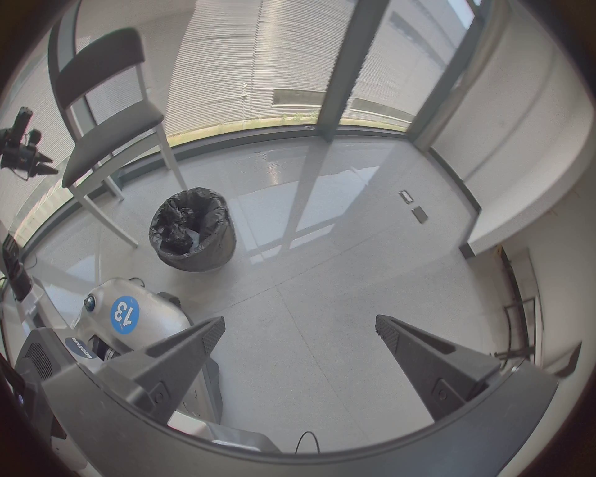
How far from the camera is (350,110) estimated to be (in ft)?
3.686

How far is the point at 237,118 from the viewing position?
84.5 cm

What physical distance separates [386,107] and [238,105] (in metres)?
1.432

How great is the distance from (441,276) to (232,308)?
1.159 meters

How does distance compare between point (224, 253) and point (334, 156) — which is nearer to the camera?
point (224, 253)

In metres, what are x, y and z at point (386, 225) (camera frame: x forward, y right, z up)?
(0.859, 0.519, 0.073)

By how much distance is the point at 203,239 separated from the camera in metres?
0.422

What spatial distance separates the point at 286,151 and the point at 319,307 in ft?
3.077

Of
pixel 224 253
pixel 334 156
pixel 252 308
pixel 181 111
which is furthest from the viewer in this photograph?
pixel 334 156

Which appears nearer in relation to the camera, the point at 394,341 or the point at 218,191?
the point at 394,341

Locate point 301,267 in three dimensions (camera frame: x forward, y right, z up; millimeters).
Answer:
(646, 18, -120)

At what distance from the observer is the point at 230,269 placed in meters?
0.581

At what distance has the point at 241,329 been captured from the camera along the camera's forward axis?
1.611 ft

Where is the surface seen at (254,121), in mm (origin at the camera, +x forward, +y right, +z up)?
(917, -286, 782)

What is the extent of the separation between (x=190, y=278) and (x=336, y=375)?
2.130ft

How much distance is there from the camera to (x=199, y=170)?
78.0 centimetres

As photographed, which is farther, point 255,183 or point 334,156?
point 334,156

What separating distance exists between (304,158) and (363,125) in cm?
94.8

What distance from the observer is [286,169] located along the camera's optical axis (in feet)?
2.946

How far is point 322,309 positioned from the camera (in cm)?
57.5

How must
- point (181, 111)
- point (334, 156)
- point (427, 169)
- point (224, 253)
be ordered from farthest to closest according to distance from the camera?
point (427, 169)
point (334, 156)
point (181, 111)
point (224, 253)

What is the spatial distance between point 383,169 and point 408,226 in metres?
0.525

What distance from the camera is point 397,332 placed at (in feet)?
0.225
